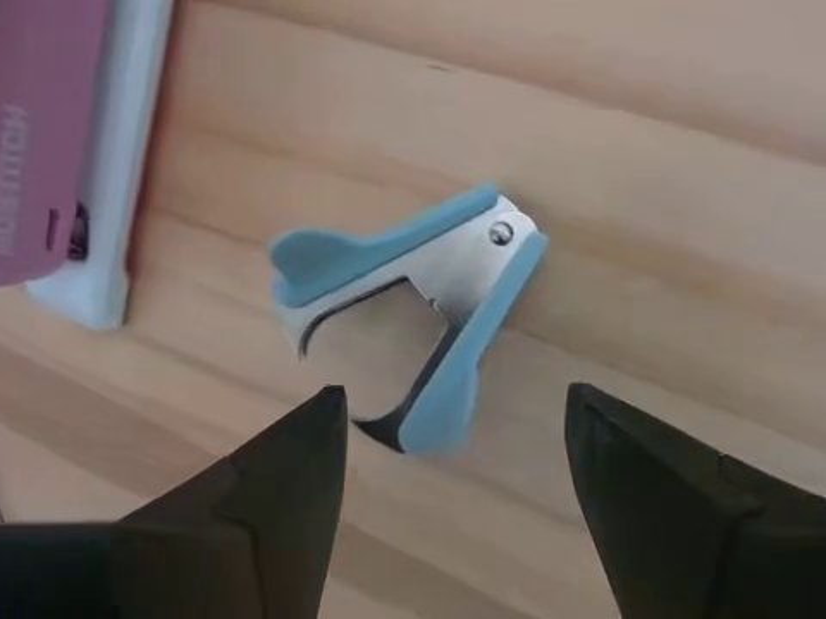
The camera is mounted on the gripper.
is it lined up with the staple remover located at (x=456, y=263) within 5 centimeters or not
Write 1 for yes and 0 for no.
1
Tell me the distance from the viewpoint to the staple remover located at (x=456, y=263). I need it in cm.
approximately 11.3 centimeters
